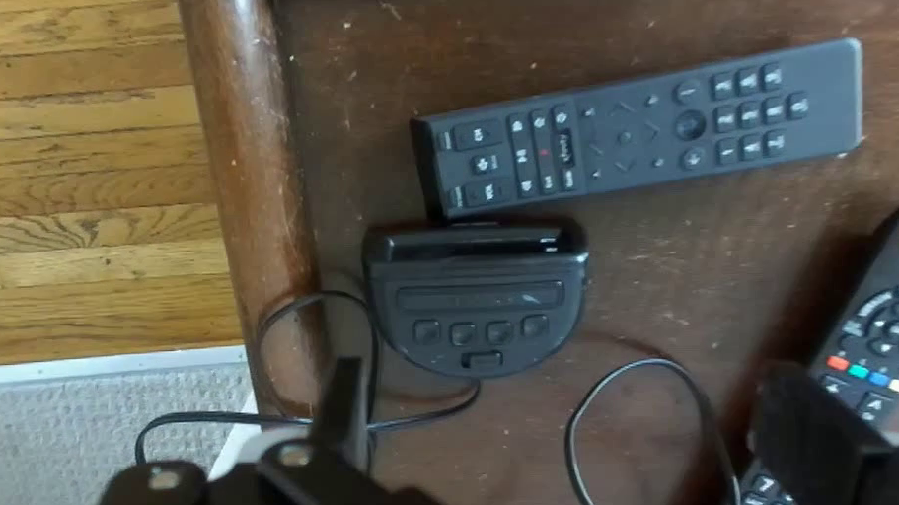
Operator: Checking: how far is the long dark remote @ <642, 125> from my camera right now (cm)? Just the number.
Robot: 29.8
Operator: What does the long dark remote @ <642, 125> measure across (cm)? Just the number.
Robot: 4.4
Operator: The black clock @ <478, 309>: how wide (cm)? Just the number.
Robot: 9.0
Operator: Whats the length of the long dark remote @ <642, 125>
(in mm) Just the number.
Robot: 180
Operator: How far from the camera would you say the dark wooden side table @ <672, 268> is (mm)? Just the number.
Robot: 343
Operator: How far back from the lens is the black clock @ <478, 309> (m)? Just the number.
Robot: 0.307
